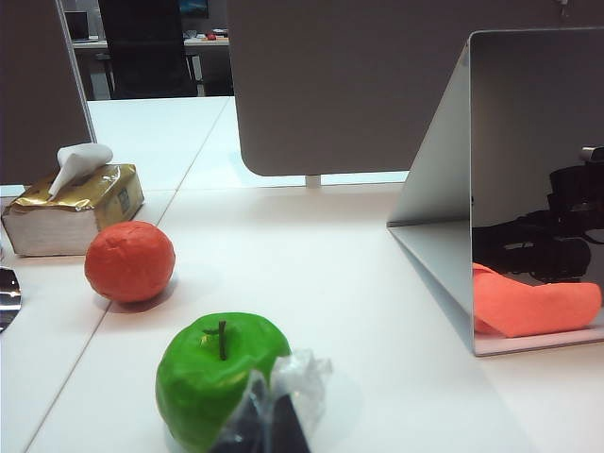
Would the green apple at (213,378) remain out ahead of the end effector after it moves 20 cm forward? no
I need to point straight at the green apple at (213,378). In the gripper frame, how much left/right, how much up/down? left 41 mm / down 97 mm
